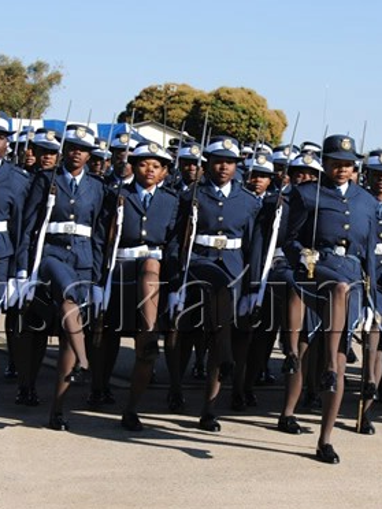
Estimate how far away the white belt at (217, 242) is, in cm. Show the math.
Edges: (194, 239), (242, 244)
Real size ≈ 34.0 cm
Size in the image = √((242 − 194)² + (244 − 239)²) = 48 px
Focal length ≈ 1270 px
Distance = focal length × real size ÷ size in the image = 1270 × 34.0 ÷ 48 = 899.6 cm
